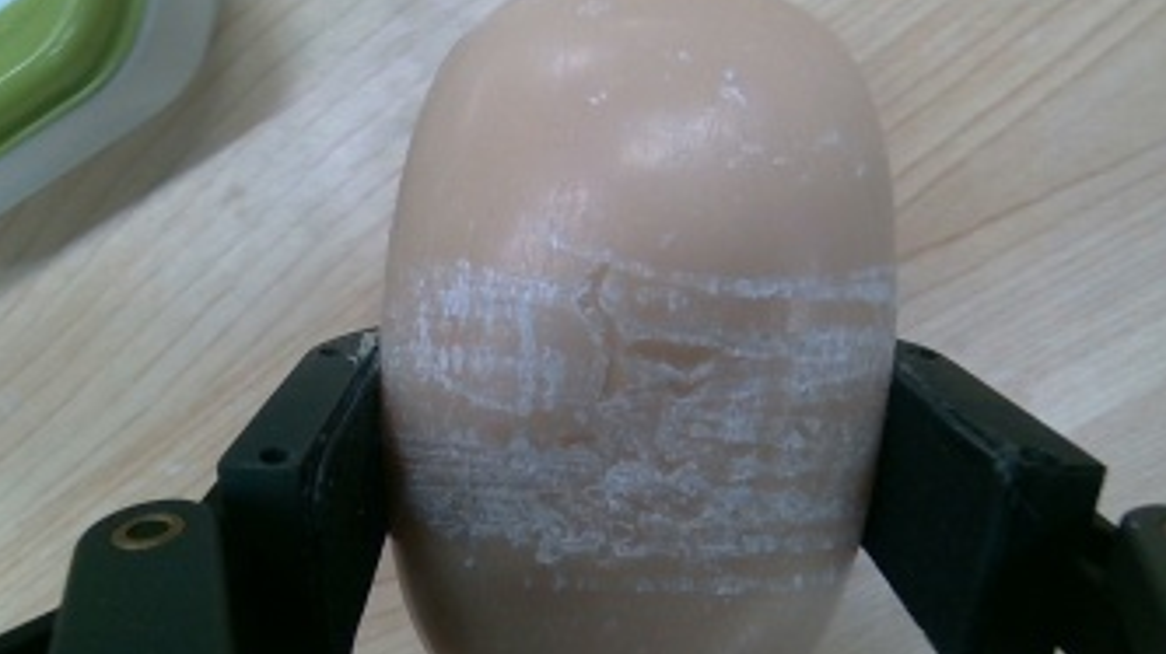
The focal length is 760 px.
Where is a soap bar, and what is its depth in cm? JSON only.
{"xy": [639, 281], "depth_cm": 6.1}
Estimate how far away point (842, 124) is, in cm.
6.4
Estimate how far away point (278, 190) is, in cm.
13.4
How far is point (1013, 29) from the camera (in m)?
0.119
